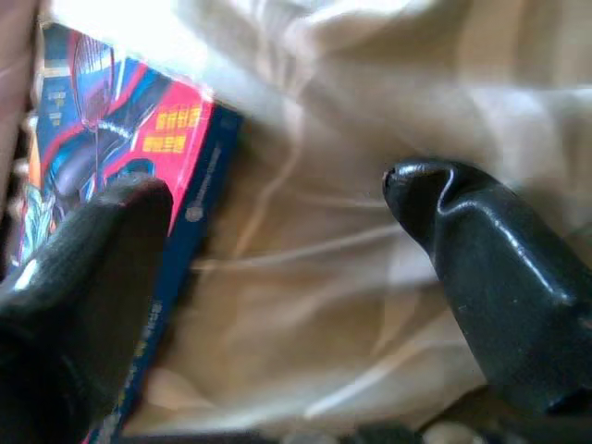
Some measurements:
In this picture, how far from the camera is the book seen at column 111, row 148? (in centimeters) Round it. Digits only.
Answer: 16
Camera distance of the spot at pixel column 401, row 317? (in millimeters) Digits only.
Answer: 104
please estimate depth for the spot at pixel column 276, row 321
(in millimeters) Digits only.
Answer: 117
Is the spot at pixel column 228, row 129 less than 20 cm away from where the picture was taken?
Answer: yes
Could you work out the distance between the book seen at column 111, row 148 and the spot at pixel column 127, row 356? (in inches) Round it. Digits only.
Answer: 5
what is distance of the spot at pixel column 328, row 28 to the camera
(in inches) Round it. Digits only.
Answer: 3
